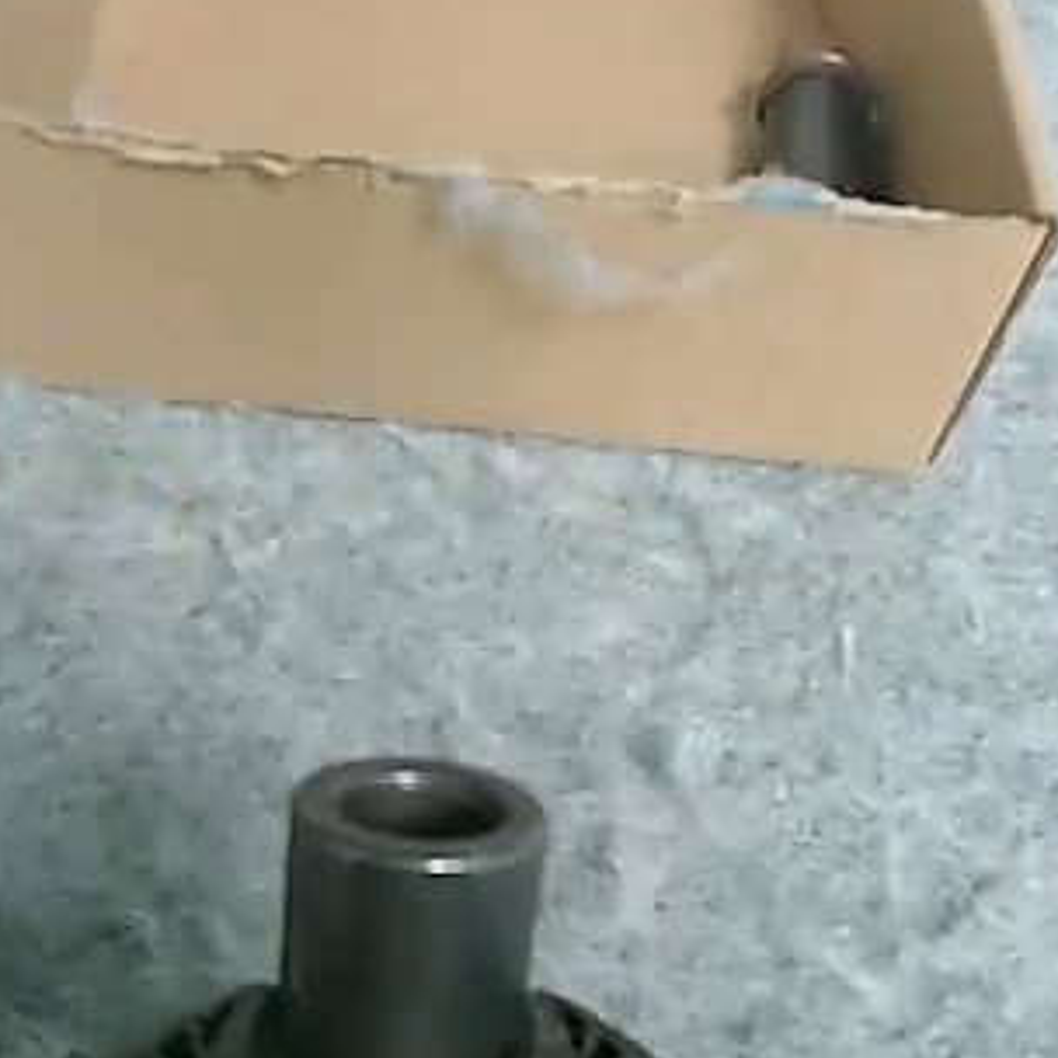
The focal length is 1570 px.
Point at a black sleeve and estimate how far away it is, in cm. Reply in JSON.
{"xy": [415, 948], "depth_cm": 11.5}
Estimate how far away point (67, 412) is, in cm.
24.2
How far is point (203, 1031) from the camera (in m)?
0.123
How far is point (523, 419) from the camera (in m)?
0.248
